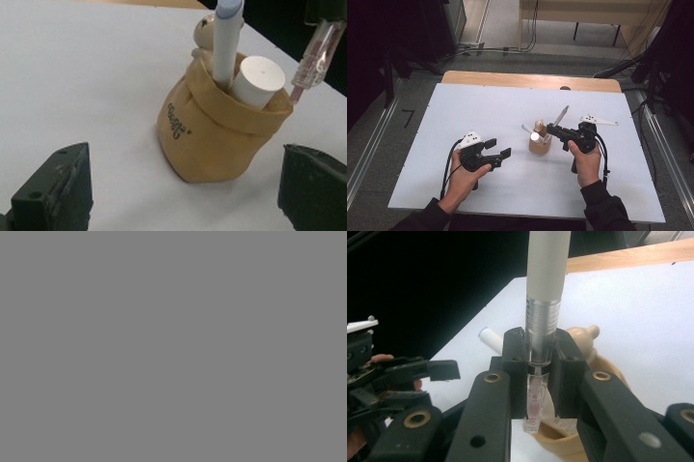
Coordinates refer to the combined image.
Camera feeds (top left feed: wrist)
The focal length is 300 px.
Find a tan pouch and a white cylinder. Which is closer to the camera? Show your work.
Tan pouch: at (215, 132), depth: about 19.1 cm
White cylinder: at (258, 79), depth: about 16.5 cm
Compare the depths: 16.5 < 19.1
Closer: white cylinder
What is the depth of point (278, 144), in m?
0.311
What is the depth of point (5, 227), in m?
0.066
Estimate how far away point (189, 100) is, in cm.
20.1
